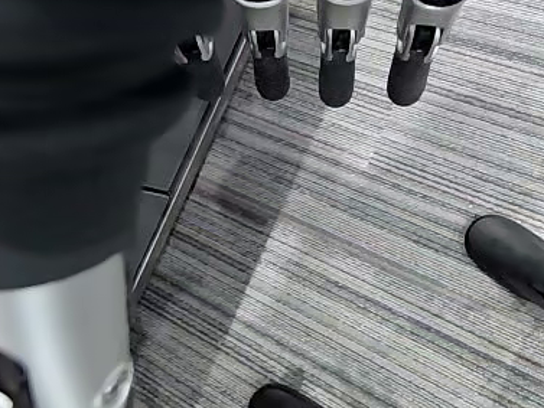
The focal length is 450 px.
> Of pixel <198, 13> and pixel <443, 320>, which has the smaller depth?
pixel <198, 13>
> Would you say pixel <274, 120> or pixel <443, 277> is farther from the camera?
pixel <274, 120>
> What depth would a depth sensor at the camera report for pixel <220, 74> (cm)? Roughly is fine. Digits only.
24
